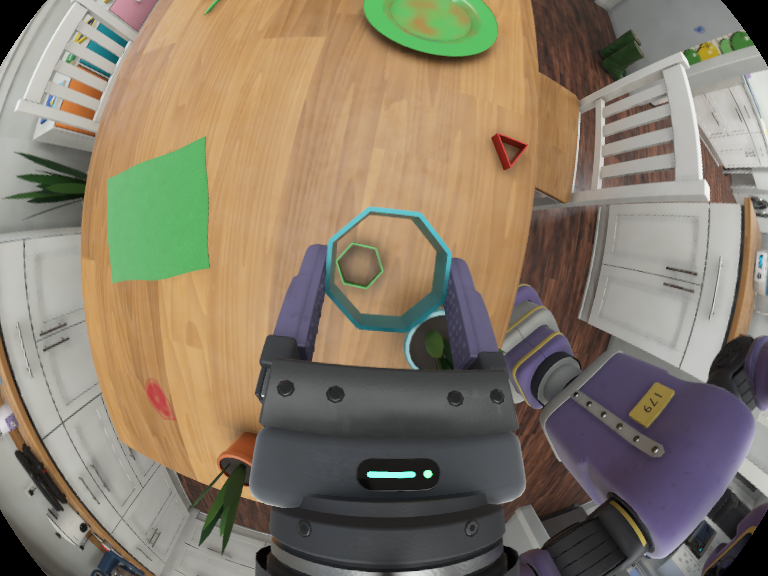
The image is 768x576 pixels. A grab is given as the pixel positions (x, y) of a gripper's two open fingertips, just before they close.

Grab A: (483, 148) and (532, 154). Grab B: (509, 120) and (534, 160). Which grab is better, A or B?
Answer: A

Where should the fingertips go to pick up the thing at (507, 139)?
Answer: [[490, 129], [515, 171]]

